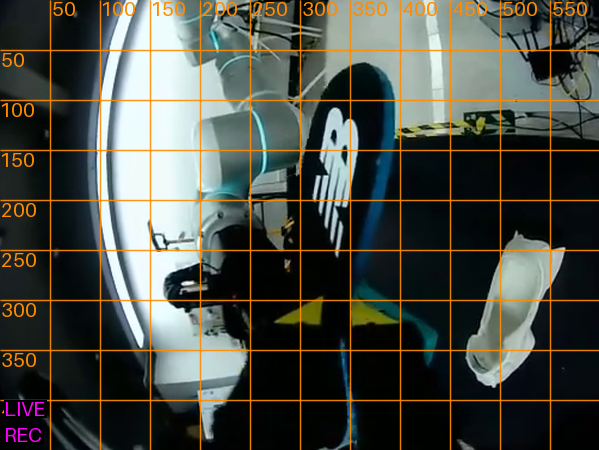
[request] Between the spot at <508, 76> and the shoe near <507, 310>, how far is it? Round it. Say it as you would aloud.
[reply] One hundred two centimetres
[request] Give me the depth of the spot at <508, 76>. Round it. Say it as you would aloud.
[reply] Sixty-four centimetres
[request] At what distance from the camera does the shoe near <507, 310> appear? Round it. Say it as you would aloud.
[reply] Twenty-five centimetres
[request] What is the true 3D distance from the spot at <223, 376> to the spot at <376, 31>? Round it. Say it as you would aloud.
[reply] Four hundred twenty-eight centimetres
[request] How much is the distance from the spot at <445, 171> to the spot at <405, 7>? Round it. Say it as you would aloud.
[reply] One hundred sixty-five centimetres
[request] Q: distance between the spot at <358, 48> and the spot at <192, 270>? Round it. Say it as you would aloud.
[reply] Two hundred seventy centimetres
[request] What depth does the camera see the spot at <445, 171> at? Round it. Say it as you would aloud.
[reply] Forty-one centimetres
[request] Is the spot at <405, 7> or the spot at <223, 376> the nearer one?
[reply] The spot at <405, 7>
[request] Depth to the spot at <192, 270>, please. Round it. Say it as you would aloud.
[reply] Two hundred fifty-one centimetres
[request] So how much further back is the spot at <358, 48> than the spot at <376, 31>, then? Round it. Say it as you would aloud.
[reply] Twenty-five centimetres
